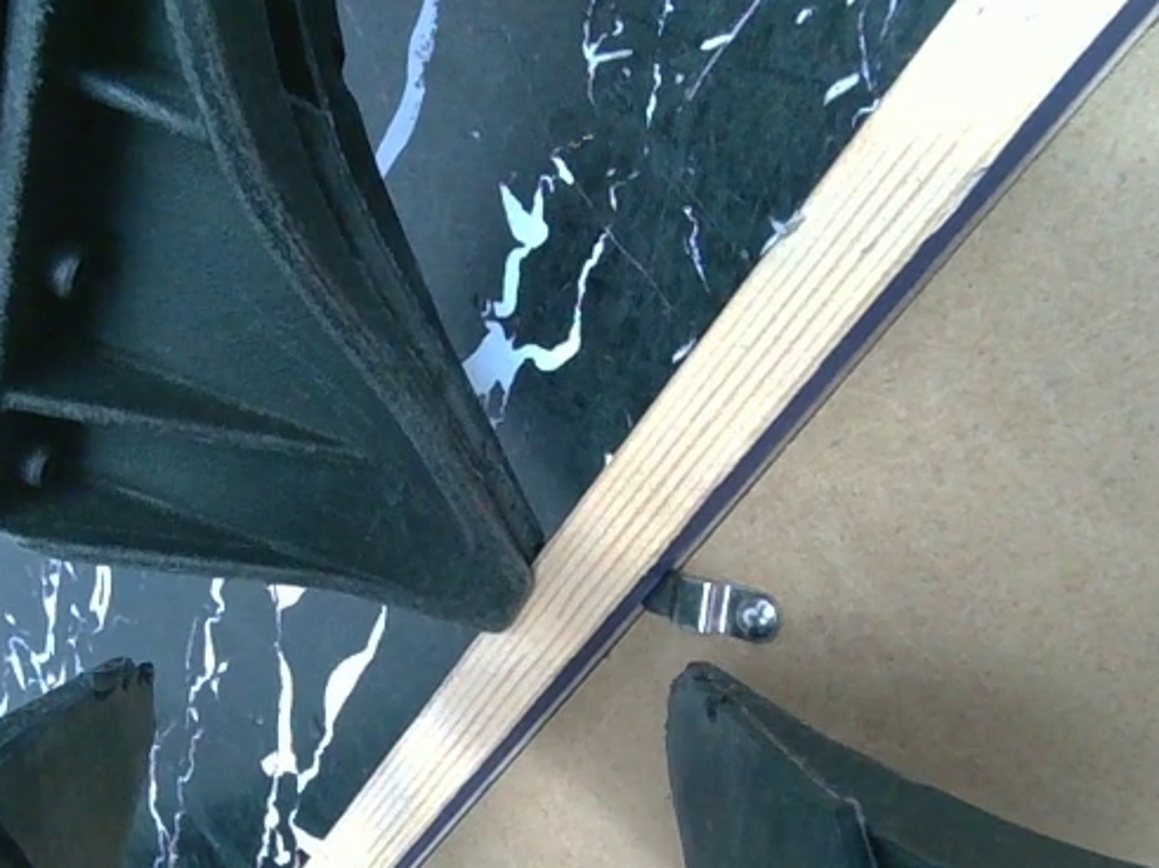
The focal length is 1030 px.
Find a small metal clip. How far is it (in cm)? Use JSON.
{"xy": [714, 607], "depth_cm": 14.9}
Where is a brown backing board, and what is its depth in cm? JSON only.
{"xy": [1096, 529], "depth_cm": 11.7}
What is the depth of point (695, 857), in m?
0.133
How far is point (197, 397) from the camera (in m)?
0.135
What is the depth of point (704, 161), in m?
0.151
